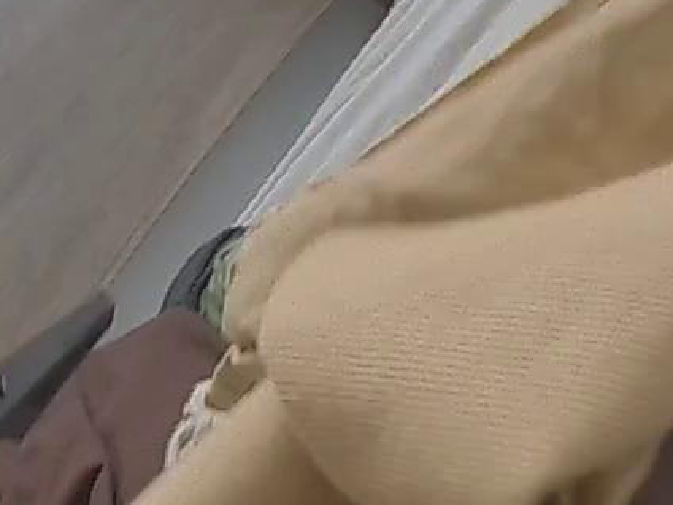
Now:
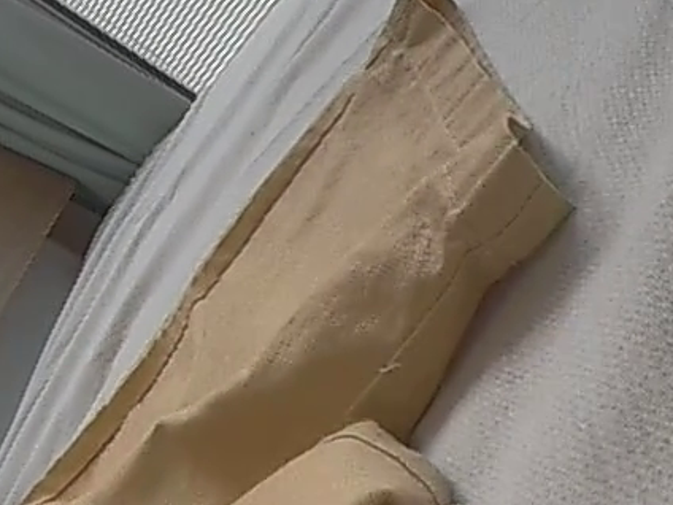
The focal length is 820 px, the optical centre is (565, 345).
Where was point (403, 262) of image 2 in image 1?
out of view
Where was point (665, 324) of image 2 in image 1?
out of view
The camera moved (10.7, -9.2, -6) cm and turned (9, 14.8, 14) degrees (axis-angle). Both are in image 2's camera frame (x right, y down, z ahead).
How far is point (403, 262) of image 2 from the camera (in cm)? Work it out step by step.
In image 1: out of view, so can't triangulate
Estimated depth ~ 17.9 cm
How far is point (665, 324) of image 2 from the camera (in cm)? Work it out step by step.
In image 1: out of view, so can't triangulate
Estimated depth ~ 14.3 cm
